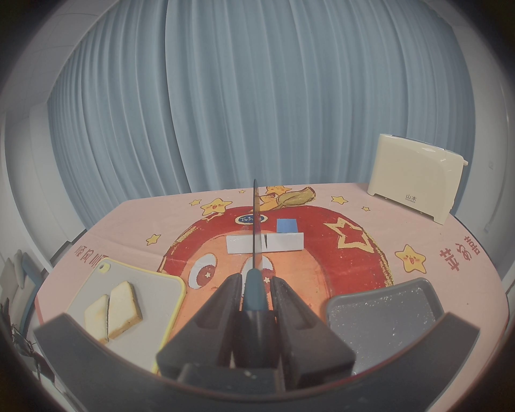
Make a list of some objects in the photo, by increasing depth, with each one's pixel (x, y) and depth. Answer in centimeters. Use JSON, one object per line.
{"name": "white rectangular block", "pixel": [271, 242], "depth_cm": 20.1}
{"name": "blue block", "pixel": [283, 225], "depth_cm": 25.7}

